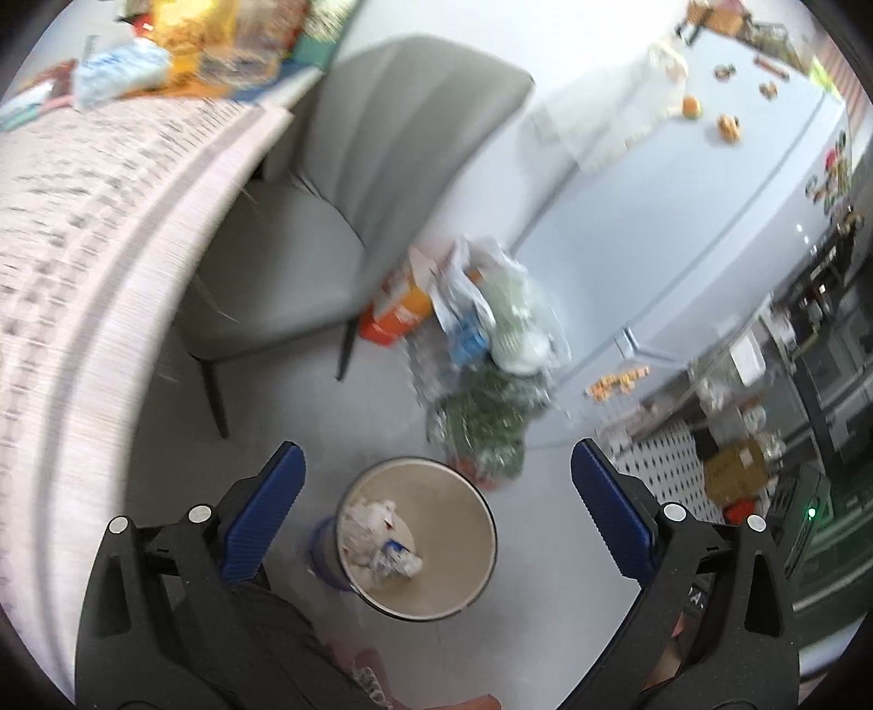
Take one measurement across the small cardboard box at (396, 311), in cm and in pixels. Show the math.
Actual size ≈ 32.1 cm
Edge pixels: (375, 342), (434, 261)
Apparent size = √((434 − 375)² + (342 − 261)²) = 100 px
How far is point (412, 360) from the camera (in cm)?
111.5
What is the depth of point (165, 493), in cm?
55.8
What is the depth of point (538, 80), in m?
0.629
